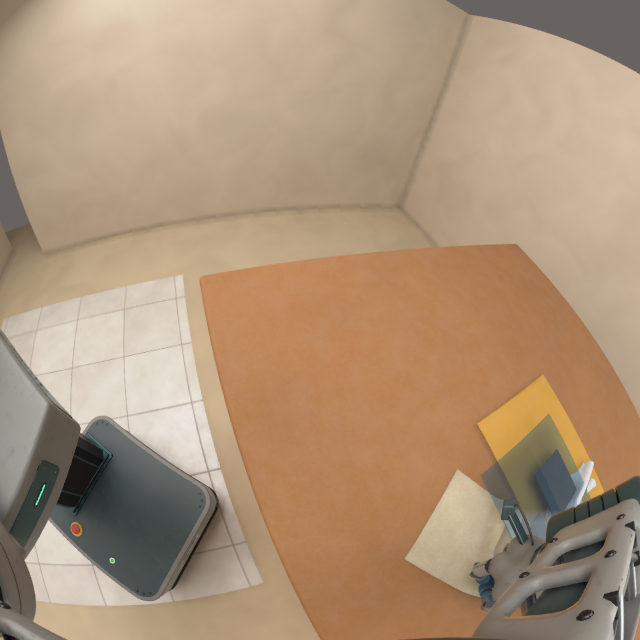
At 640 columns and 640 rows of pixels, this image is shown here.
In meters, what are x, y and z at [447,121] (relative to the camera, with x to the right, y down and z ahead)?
(0.968, -1.507, 1.720)

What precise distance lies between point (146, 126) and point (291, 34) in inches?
38.37

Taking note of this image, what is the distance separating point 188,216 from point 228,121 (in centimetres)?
72.0

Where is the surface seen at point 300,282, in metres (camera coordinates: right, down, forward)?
(-0.042, -0.080, 0.623)

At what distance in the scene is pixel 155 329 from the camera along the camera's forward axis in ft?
4.208

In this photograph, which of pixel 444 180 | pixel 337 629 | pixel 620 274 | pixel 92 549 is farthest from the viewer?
pixel 444 180

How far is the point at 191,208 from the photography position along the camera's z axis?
1780 millimetres

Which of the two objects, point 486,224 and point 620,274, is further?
point 486,224

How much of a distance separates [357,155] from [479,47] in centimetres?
130.7

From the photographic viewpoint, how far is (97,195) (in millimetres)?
1363

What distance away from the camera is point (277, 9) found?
36.32 inches

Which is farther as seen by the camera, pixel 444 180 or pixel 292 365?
pixel 444 180

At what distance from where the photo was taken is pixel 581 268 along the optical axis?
1156 mm

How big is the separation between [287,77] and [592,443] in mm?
2140

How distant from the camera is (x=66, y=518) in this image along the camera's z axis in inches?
20.10

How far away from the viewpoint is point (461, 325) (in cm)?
63.9

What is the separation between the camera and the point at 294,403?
0.453m

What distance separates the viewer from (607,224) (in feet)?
3.088

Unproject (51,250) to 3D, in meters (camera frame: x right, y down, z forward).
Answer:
(-1.918, -0.497, 1.426)

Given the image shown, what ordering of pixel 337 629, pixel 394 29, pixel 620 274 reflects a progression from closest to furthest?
pixel 337 629, pixel 620 274, pixel 394 29

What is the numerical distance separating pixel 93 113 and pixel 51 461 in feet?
5.842

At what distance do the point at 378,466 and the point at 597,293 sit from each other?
5.326ft

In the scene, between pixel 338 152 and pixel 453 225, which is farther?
pixel 453 225
